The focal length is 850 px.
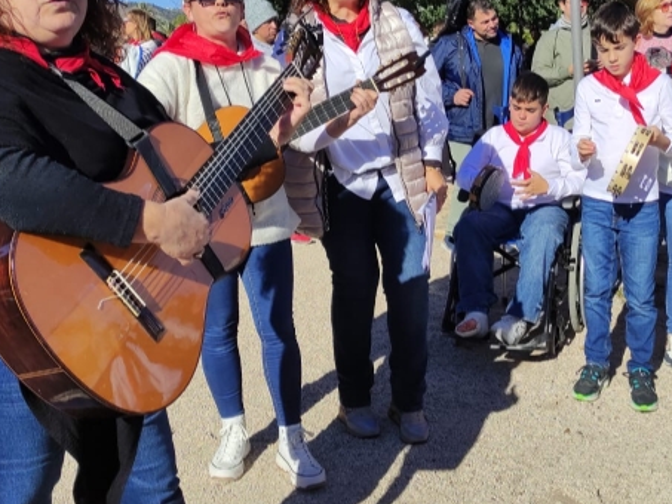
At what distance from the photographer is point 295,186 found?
3.41 m

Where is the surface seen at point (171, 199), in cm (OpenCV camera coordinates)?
(-39, -13, 204)

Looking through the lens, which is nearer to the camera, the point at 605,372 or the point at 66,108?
the point at 66,108

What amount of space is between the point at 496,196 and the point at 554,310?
2.71 feet

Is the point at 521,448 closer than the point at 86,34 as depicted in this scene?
No

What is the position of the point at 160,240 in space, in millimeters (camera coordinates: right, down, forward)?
(-374, -27, 1881)

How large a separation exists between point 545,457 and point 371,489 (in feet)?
2.65

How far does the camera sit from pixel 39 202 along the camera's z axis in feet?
5.63

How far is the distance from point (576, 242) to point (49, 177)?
3.99 m

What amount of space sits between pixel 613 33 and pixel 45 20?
297cm

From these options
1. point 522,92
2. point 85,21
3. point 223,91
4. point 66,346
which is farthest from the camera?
point 522,92

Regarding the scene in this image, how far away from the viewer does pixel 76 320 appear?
6.08 ft

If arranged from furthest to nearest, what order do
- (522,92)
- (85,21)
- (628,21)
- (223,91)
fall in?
(522,92), (628,21), (223,91), (85,21)

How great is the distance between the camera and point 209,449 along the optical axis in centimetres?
403

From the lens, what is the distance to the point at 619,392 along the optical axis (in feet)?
14.4

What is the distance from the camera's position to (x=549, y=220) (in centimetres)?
503

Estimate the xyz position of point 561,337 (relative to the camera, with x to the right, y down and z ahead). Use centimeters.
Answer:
(133, 51, 494)

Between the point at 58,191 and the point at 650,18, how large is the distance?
4666 mm

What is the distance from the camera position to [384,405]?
14.6 ft

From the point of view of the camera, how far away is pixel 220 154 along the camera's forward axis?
90.2 inches

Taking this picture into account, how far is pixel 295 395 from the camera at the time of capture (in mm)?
3657

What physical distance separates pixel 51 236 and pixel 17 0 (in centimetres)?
53

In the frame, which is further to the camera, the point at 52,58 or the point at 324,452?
the point at 324,452
